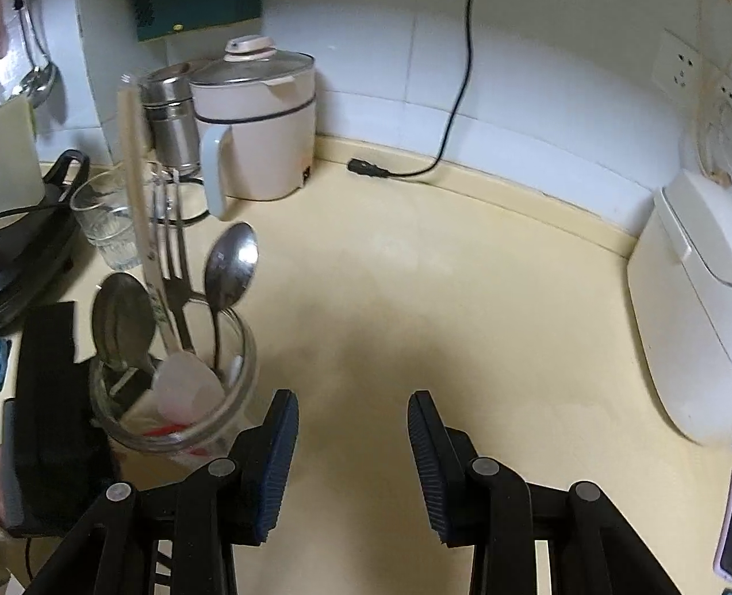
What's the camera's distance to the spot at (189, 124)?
~44.2 cm
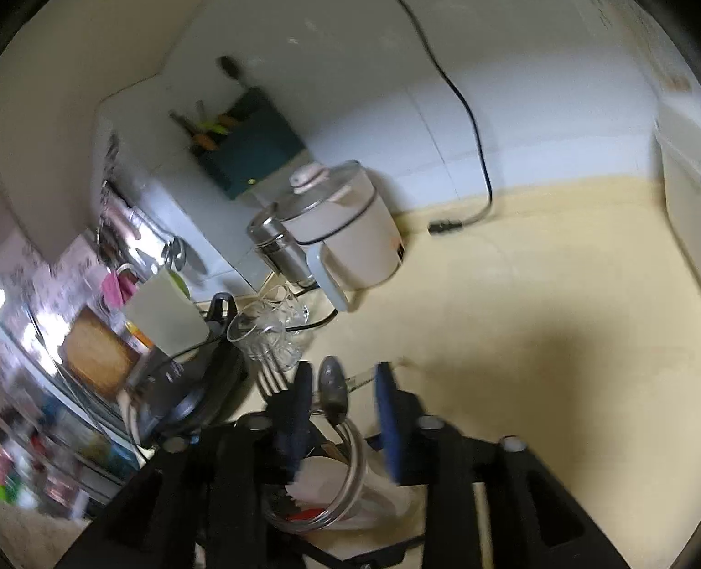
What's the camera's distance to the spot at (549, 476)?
~5.0 cm
